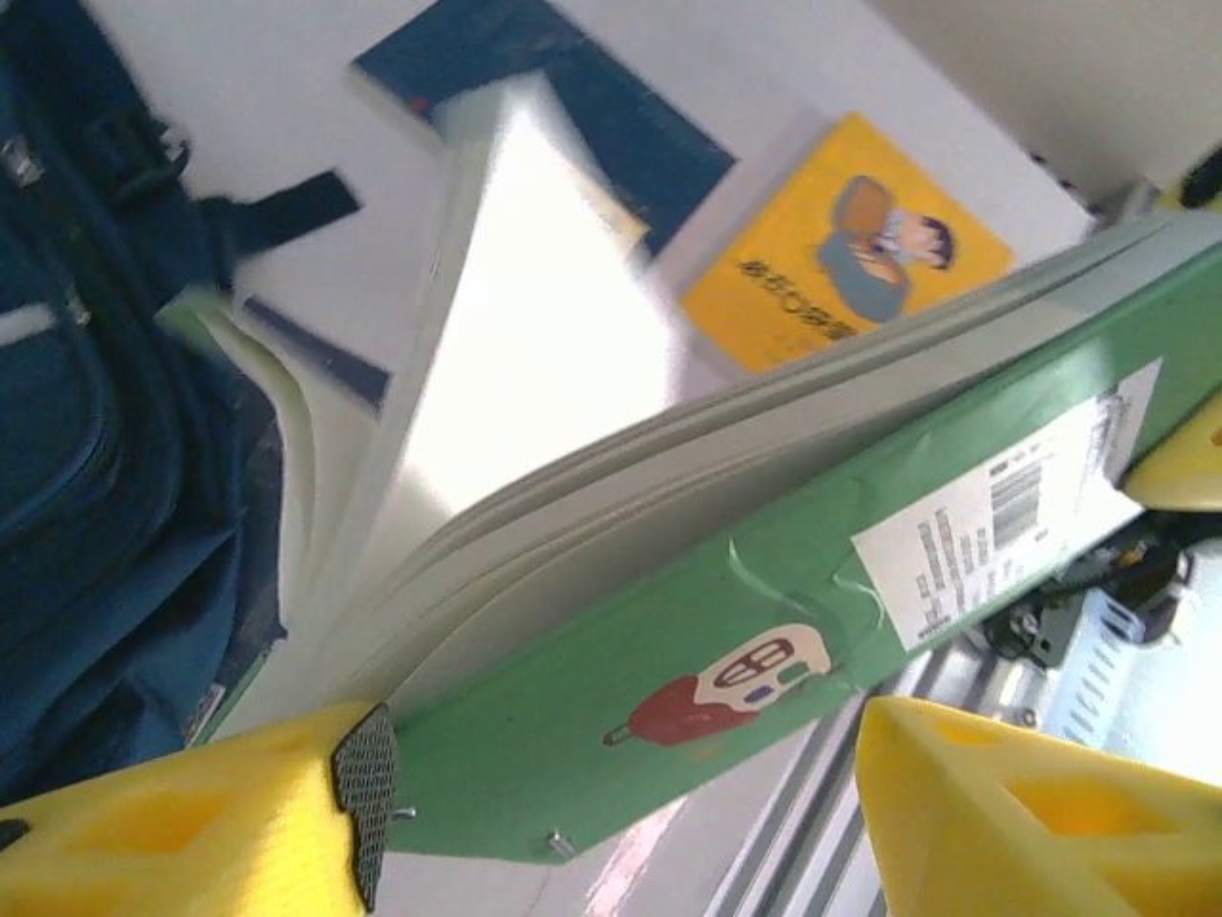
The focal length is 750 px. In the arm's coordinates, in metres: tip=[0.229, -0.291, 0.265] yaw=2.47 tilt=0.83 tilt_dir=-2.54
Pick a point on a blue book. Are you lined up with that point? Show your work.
Blue book: pixel (573, 106)
Going straight down, the gripper lands at: (585, 734)
Error right in the image ~ 0.048 m
Error up in the image ~ 0.330 m
Image right, in the arm's axes = (cos(yaw), sin(yaw)) = (cos(2.47), sin(2.47)) = (-0.783, 0.622)
Image up, in the arm's axes = (-sin(yaw), cos(yaw)) = (-0.622, -0.783)
Move = error right * image right + error up * image up = 0.048 * (-0.783, 0.622) + 0.330 * (-0.622, -0.783) = (-0.243, -0.229) m
Target = tip + move = (0.229, -0.291) + (-0.243, -0.229) = (-0.014, -0.520) m
Distance to move = sqrt((-0.243)**2 + (-0.229)**2) = 0.334 m
Lined up (within 0.02 m)? 0.334 >= 0.02, so no
